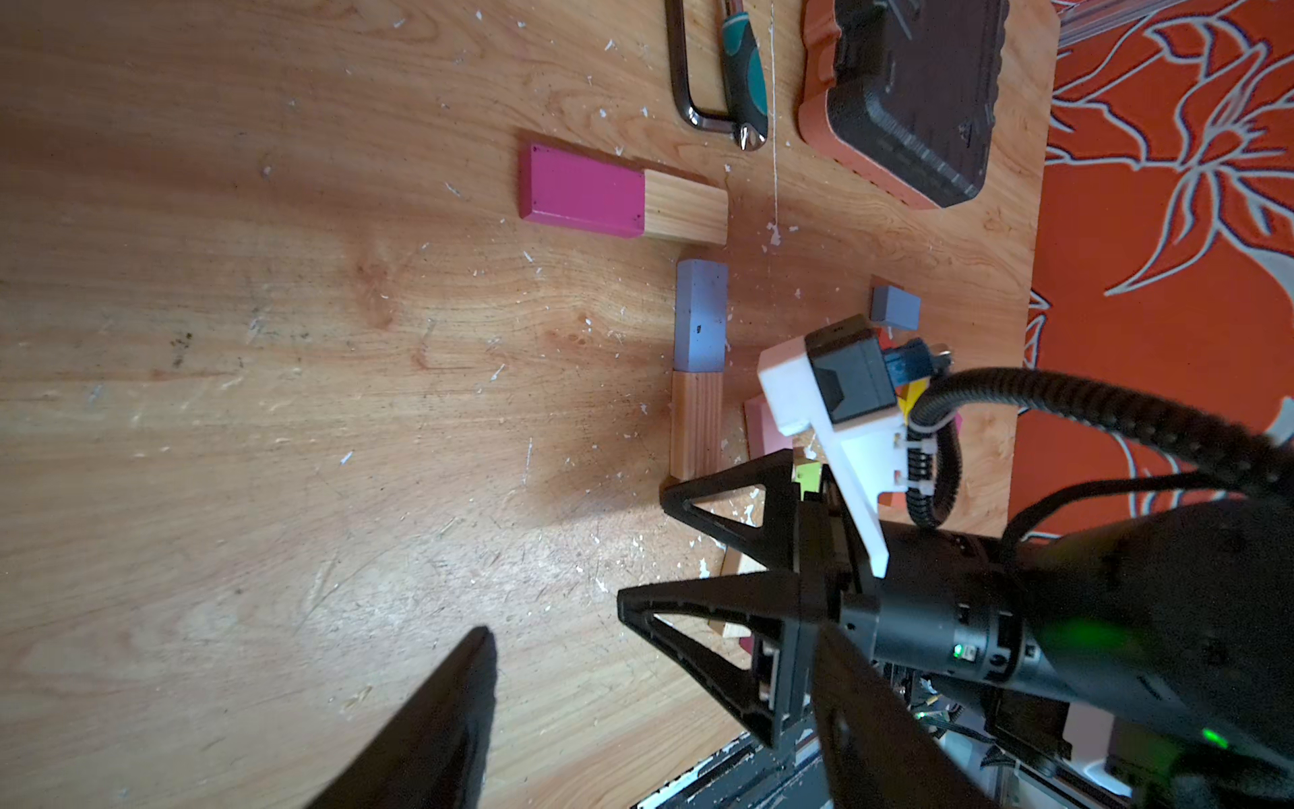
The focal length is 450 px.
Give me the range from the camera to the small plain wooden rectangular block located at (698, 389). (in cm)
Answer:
26.5 centimetres
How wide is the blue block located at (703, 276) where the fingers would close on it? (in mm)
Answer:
30 millimetres
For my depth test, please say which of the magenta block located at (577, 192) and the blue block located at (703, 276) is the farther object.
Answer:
the blue block
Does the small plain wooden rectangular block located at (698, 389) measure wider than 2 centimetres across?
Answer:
yes
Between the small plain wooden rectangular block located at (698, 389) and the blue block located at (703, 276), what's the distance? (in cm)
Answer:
6.0 centimetres
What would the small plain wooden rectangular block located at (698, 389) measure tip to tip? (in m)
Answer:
0.058 metres
